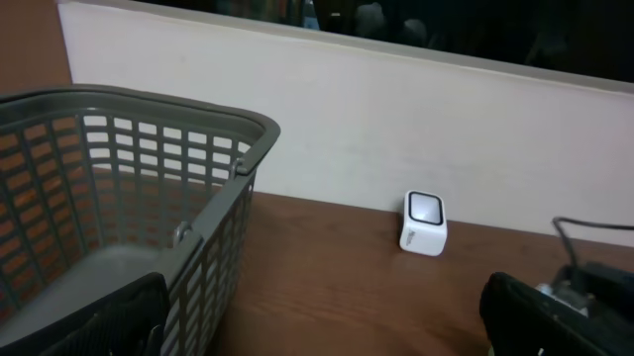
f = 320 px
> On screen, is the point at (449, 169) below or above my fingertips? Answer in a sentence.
The point at (449, 169) appears above the fingertips in the image.
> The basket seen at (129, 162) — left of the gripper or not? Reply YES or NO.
YES
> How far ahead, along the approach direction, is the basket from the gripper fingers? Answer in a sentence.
Looking down the gripper's axis, the fingertips are behind the basket by 34.2 centimeters.
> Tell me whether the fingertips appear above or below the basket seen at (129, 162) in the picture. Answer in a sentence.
The fingertips appear below the basket seen at (129, 162) in the picture.
